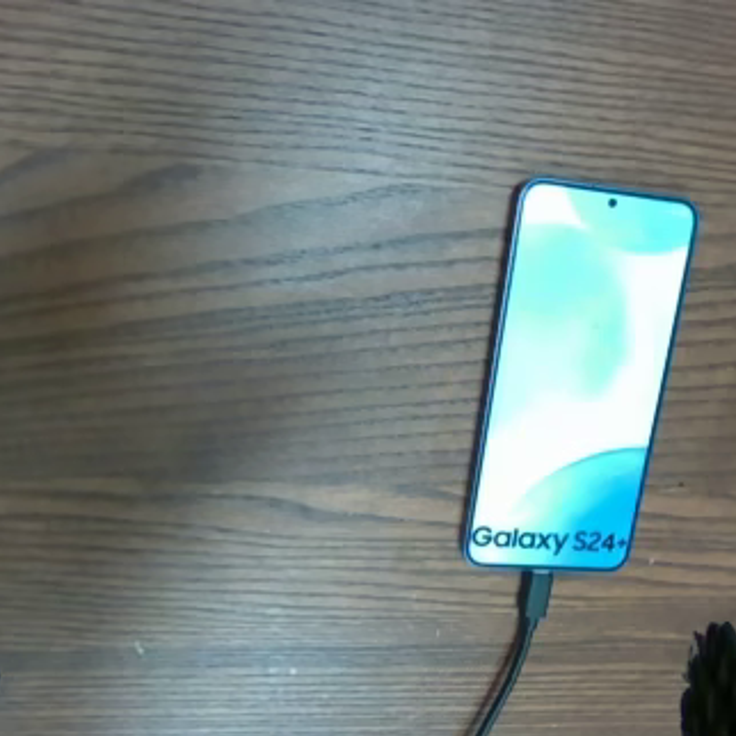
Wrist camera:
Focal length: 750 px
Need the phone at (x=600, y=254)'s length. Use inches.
6.2
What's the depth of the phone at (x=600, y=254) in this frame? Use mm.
289
